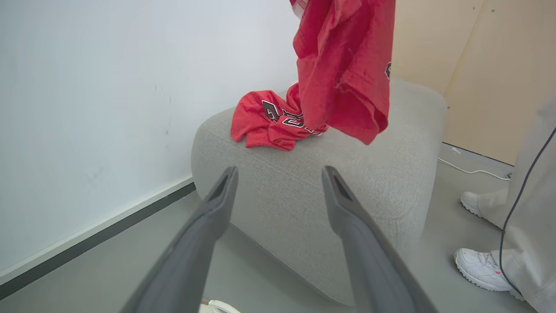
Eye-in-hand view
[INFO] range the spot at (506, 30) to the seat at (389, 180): 135 cm
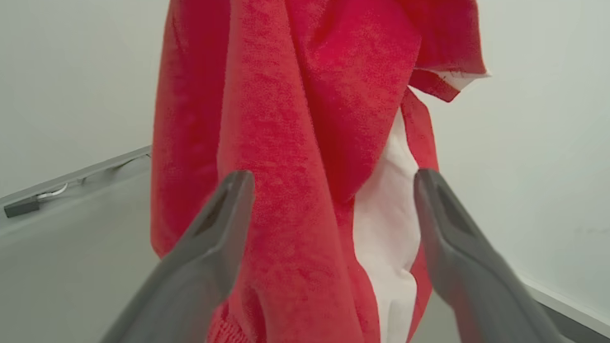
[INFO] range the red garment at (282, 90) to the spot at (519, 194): 56 cm
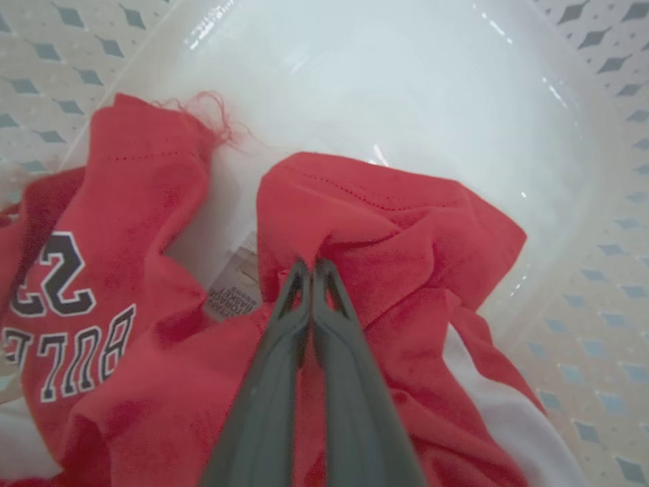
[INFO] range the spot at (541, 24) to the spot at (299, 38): 10 cm
